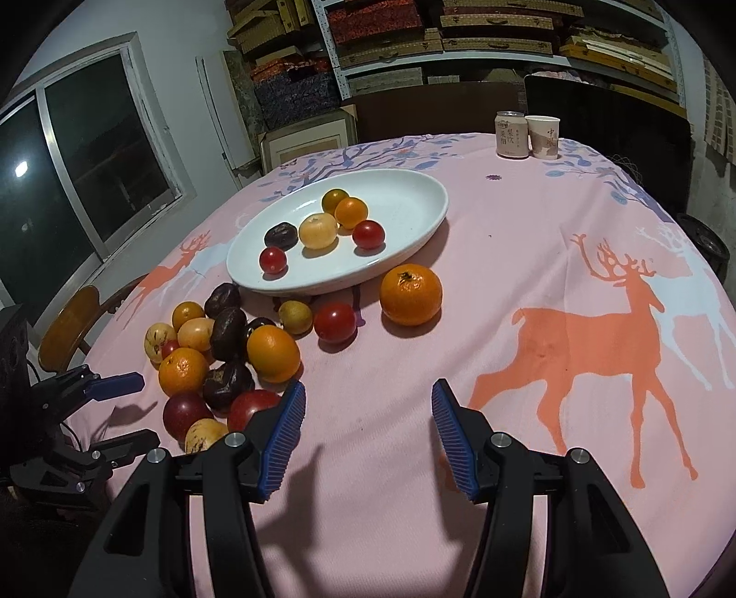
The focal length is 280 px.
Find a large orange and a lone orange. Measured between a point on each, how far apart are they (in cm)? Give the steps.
Large orange: at (181, 370), depth ≈ 17.9 cm
Lone orange: at (410, 294), depth ≈ 18.3 cm
Difference across the image ≈ 17.8 cm
Depth difference = 18.3 - 17.9 = 0.4 cm
Distance = sqrt(difference across the image^2 + depth difference^2) = sqrt(17.8^2 + 0.4^2) = 17.8 cm
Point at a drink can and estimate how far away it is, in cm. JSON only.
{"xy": [511, 135], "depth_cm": 39.6}
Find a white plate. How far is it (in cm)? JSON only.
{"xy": [423, 193], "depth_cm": 31.5}
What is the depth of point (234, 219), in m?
0.447
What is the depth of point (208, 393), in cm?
17.3
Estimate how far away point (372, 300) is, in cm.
23.1
